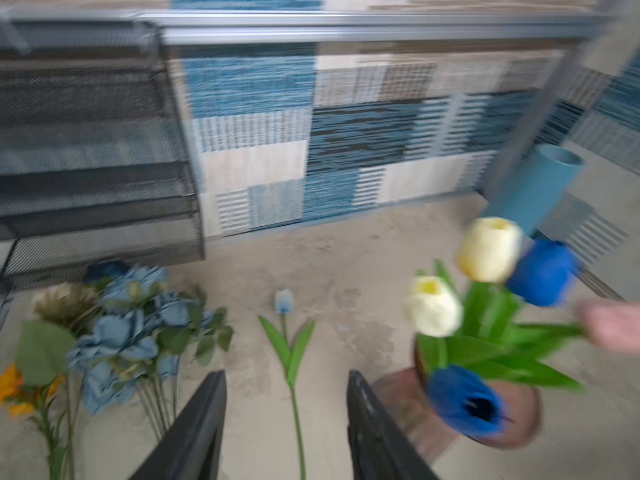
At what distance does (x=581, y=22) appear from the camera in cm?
53.4

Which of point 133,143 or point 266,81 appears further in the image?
point 266,81

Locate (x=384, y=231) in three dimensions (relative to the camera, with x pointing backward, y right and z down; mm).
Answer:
(-675, 149, -22)

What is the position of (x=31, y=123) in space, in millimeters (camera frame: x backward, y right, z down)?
(-310, -393, -149)

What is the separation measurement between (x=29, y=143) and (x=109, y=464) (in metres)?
0.42

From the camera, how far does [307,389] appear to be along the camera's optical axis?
42.1cm

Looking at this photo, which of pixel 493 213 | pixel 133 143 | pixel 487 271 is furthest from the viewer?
pixel 493 213

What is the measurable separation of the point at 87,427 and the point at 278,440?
264 mm

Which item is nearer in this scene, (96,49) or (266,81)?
(96,49)

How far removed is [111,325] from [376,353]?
1.298 ft

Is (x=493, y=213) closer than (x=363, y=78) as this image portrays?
No

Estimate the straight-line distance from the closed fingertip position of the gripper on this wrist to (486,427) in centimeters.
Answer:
12.2

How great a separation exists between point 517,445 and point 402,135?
1.794 feet

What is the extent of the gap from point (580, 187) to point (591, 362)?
361 millimetres

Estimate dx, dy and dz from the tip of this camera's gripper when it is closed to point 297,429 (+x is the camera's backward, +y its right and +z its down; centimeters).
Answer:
(-29.1, -2.1, 20.1)

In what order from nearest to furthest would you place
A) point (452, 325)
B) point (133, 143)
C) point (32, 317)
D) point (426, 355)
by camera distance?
point (452, 325), point (426, 355), point (133, 143), point (32, 317)

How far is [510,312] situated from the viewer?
0.797ft

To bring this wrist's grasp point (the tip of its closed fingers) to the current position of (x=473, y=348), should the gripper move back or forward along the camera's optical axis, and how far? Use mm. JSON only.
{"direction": "forward", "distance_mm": 142}

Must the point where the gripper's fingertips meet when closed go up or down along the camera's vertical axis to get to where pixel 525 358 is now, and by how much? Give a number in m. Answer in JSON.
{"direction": "down", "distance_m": 0.037}

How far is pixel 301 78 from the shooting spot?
45.5cm

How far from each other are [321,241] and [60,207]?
1.633ft

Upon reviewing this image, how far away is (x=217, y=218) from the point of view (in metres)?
0.58

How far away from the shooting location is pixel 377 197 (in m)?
0.74

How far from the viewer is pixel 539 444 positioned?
434 millimetres

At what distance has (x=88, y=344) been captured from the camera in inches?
11.42

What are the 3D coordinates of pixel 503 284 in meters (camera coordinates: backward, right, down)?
(-0.225, 0.136, 0.031)

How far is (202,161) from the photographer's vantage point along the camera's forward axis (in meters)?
0.48
